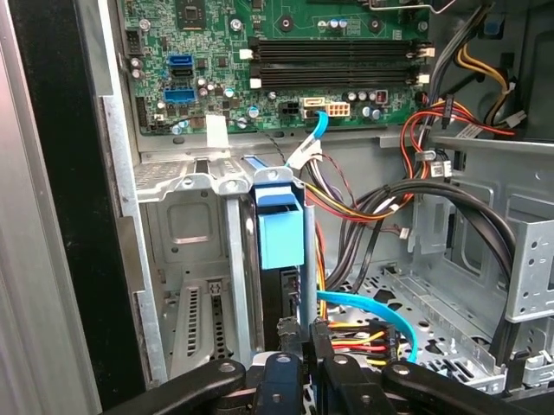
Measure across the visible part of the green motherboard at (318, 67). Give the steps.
Real span ~ 23.7 cm
Edges: (129, 67), (421, 67)
Apparent span = 421 - 129 = 292 px
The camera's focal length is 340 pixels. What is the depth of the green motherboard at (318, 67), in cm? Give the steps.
Distance from the camera = focal length * real span / apparent span = 340 * 23.7 / 292 = 27.6 cm
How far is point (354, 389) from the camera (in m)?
0.089
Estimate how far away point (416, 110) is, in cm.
31.4
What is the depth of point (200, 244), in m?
0.319
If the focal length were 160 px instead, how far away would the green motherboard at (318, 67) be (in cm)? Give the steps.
Distance from the camera = focal length * real span / apparent span = 160 * 23.7 / 292 = 13.0 cm
